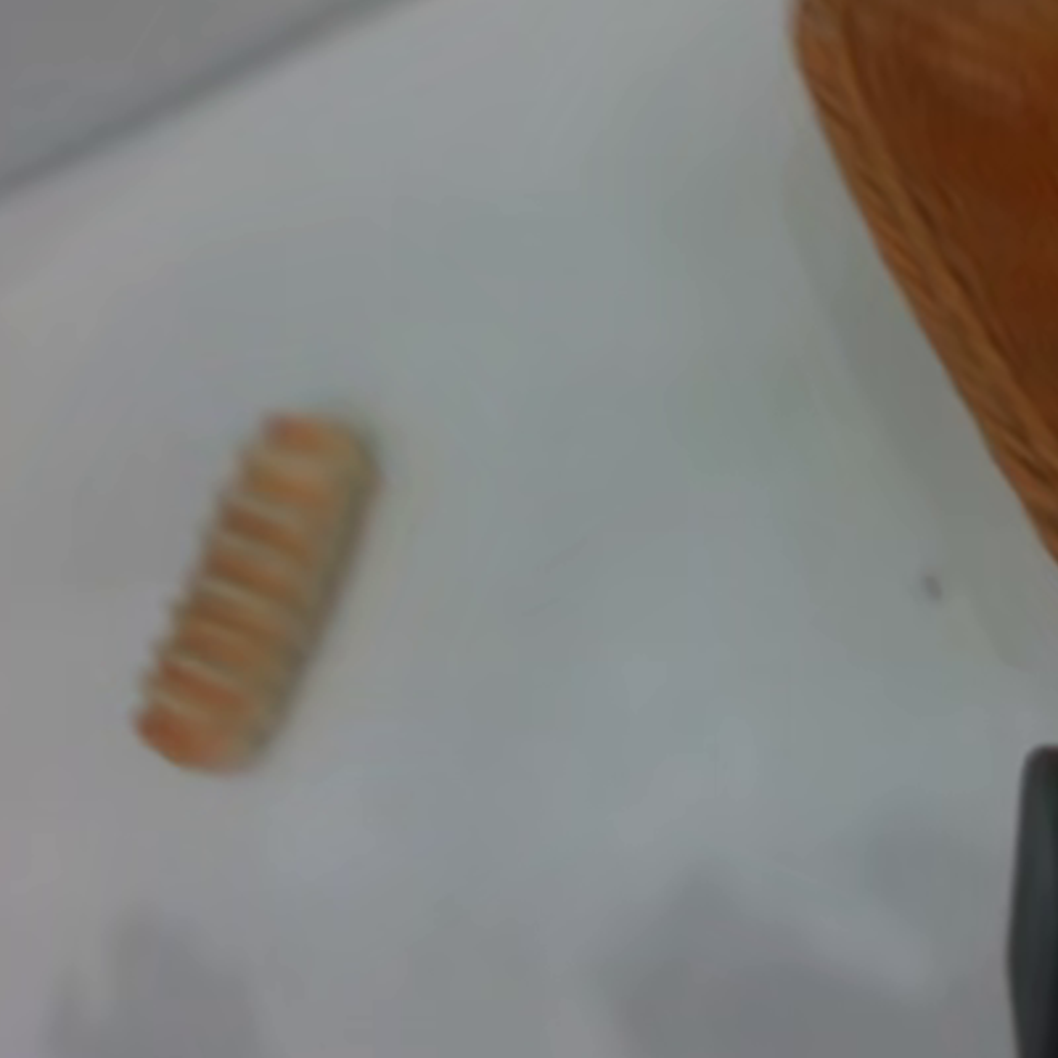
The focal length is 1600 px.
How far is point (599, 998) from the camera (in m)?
0.514
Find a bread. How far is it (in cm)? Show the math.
Position in the image: (255, 588)
Opposite edges: (187, 769), (332, 413)
Size in pixels = √((332 − 187)² + (769 − 413)²) = 384 px
Physical size ≈ 14.4 cm
Distance = focal length × physical size ÷ size in pixels = 1600 × 14.4 ÷ 384 = 60.0 cm
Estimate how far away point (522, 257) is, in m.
0.645
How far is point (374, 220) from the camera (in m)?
0.713
